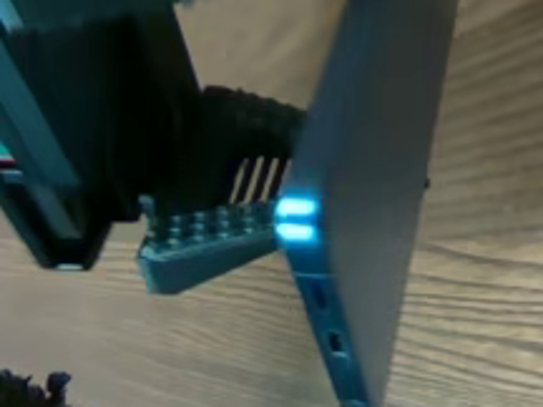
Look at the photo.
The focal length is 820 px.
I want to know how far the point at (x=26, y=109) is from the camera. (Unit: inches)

7.4 inches.

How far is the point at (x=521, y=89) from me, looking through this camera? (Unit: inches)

12.0 inches.

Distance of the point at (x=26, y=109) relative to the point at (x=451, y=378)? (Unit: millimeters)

223 millimeters.

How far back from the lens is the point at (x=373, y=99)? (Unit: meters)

0.159 meters.

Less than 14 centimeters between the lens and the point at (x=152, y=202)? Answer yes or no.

No.

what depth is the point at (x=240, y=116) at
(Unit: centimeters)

25.5 centimeters.

